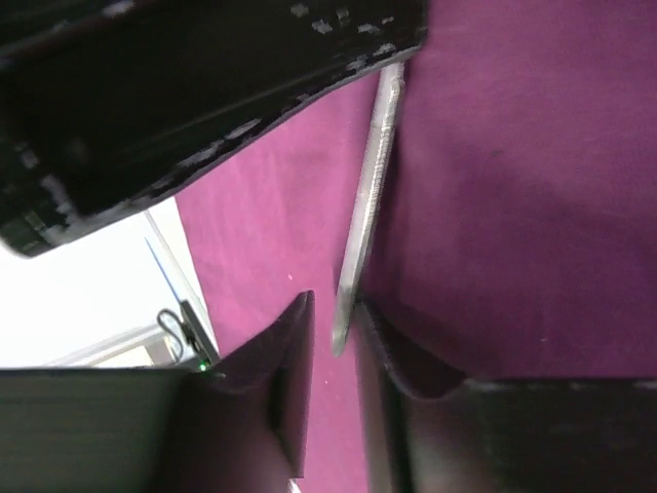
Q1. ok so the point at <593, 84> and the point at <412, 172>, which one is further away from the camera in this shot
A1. the point at <412, 172>

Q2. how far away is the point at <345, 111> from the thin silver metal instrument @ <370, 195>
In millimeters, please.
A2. 27mm

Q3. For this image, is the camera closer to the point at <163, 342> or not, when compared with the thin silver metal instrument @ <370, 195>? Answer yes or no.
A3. no

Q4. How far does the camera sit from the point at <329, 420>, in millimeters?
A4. 227mm

